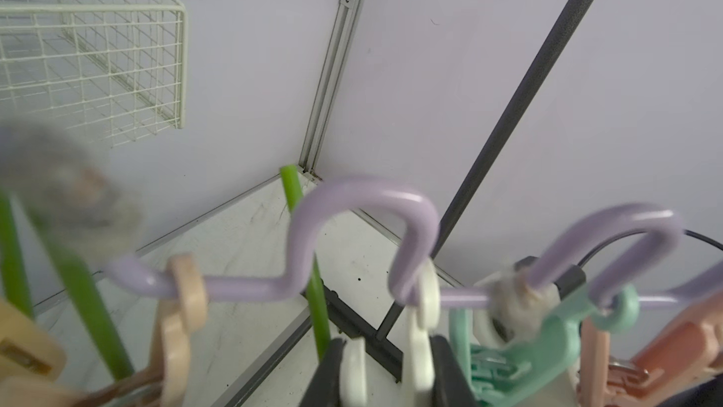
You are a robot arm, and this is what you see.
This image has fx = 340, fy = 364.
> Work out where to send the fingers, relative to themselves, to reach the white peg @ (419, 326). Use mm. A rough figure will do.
Right by 7 millimeters; up by 15 millimeters; back by 3 millimeters.
